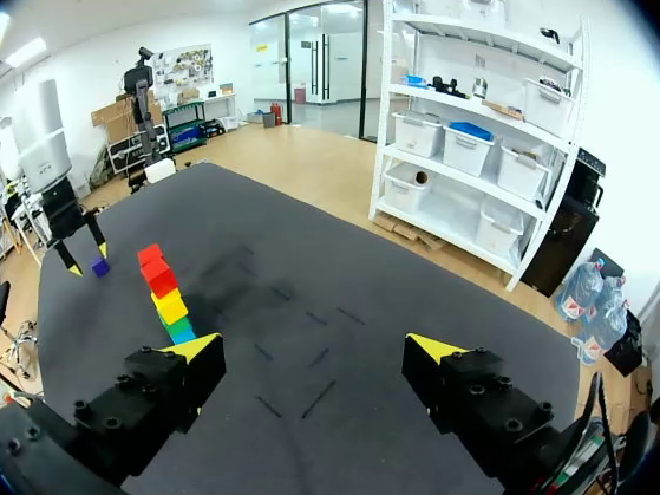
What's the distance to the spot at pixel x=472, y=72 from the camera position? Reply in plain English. From the lens, the spot at pixel x=472, y=72 is about 3.8 ft away.
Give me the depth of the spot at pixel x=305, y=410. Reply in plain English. The camera is separated from the spot at pixel x=305, y=410 by 0.8 ft.
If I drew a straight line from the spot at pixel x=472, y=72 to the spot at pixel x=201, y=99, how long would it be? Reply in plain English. The Euclidean distance from the spot at pixel x=472, y=72 to the spot at pixel x=201, y=99 measures 11.9 ft.
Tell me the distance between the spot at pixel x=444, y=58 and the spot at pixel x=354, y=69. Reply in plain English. The distance separating the spot at pixel x=444, y=58 and the spot at pixel x=354, y=69 is roughly 6.6 ft.
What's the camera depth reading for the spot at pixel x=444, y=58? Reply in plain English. The distance between the lens and the spot at pixel x=444, y=58 is 4.0 ft.
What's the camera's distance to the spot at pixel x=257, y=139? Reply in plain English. From the viewpoint of this photo, the spot at pixel x=257, y=139 is 10.5 ft away.
